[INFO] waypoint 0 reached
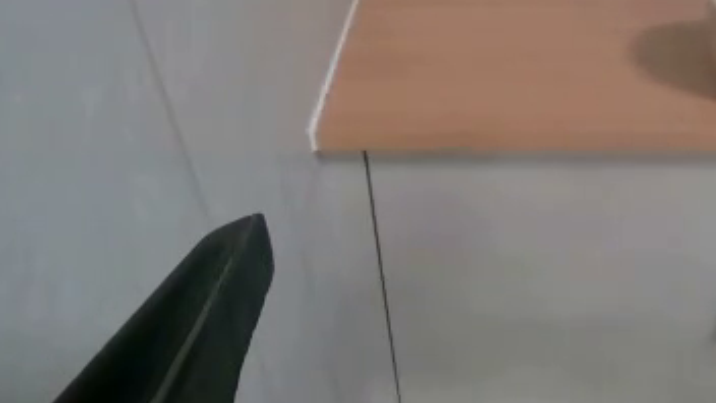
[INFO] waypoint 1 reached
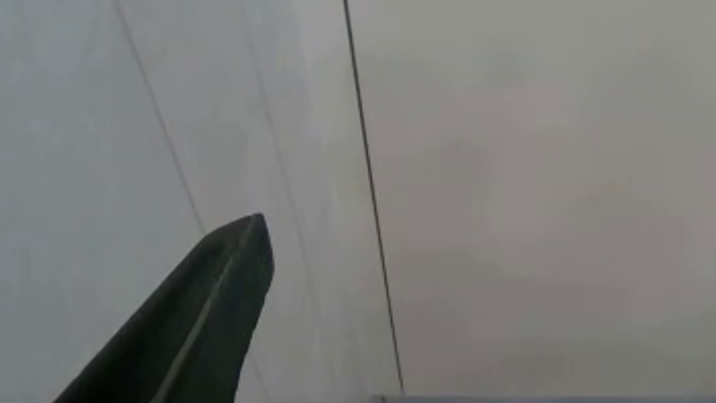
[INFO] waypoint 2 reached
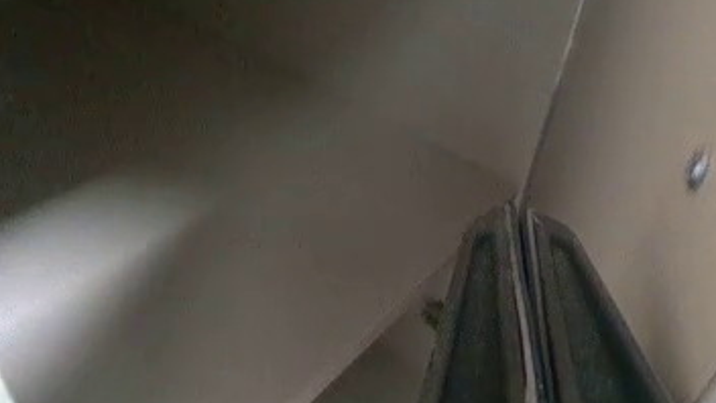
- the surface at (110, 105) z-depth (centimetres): 54.7
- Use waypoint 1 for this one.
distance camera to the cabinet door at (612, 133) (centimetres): 47.6
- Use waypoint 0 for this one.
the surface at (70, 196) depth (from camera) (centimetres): 22.2
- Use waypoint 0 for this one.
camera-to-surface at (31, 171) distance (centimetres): 20.5
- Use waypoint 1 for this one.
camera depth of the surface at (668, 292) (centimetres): 57.1
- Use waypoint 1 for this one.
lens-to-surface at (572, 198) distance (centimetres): 51.8
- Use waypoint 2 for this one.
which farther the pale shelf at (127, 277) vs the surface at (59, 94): surface at (59, 94)
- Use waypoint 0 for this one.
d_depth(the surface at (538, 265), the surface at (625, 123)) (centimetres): 10.8
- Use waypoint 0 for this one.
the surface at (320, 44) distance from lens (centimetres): 52.2
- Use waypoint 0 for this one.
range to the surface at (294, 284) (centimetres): 45.0
